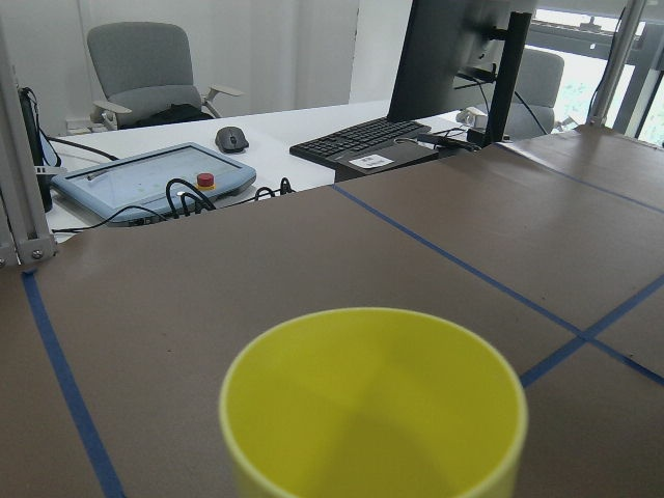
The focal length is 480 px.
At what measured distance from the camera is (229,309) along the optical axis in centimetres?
44.5

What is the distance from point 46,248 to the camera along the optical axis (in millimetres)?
474

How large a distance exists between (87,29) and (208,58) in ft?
1.861

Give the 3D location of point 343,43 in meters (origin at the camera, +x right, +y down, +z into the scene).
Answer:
(0.054, -0.945, 2.188)

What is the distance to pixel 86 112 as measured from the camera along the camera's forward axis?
228.3cm

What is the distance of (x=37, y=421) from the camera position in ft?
1.062

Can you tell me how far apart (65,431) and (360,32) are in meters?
2.148

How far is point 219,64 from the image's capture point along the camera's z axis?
2.525 meters

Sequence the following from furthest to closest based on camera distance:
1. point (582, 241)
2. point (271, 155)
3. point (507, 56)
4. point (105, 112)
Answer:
point (105, 112), point (271, 155), point (507, 56), point (582, 241)

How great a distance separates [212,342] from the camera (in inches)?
15.95

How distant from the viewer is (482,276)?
0.535 metres

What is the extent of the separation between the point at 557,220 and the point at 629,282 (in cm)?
14.9

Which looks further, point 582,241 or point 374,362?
point 582,241

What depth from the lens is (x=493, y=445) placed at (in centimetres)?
12.6

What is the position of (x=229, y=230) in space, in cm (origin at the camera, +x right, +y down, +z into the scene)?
(-12.1, -2.4, 56.8)

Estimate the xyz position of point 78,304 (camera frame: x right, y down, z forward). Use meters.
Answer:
(-0.227, 0.048, 0.431)

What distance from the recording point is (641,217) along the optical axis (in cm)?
71.1

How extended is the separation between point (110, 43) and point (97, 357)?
1.848 meters

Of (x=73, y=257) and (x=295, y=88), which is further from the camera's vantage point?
(x=295, y=88)

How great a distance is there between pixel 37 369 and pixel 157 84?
6.279 ft

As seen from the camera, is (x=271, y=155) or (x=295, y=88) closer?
(x=271, y=155)

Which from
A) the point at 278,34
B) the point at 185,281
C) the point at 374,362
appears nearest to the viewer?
the point at 374,362

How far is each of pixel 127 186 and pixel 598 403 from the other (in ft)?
2.459
